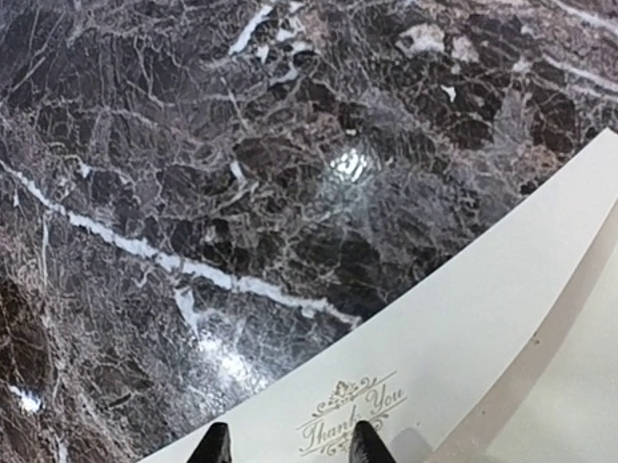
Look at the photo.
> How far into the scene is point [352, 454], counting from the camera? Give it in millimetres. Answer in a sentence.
Point [352, 454] sits 90 mm from the camera.
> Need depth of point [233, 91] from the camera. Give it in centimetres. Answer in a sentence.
The depth of point [233, 91] is 17.3 cm.
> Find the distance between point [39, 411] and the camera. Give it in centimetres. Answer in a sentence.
Seen from the camera, point [39, 411] lies at a depth of 20.6 cm.
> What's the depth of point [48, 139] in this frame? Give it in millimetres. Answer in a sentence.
In camera coordinates, point [48, 139] has a depth of 228 mm.
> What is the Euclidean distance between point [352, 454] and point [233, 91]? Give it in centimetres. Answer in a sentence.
Point [352, 454] and point [233, 91] are 13.8 cm apart.
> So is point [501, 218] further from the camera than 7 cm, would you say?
yes
